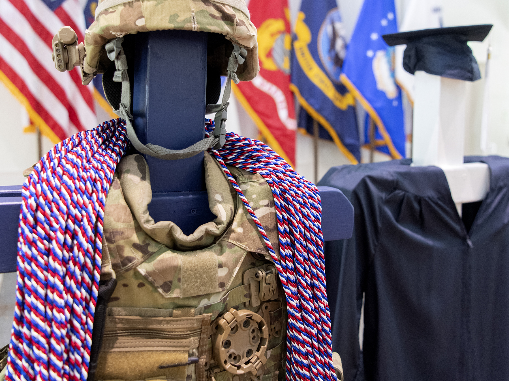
The graduation cap is at a depth of 136.7 centimeters.
In reality, the tan quick release buckle at (240, 342) is 7.7 centimeters wide.
In this photo, of the white stand post and the military helmet at (164, 10), the one closer to the camera is the military helmet.
From the lens, the tan quick release buckle at (240, 342) is about 78.7 centimeters away.
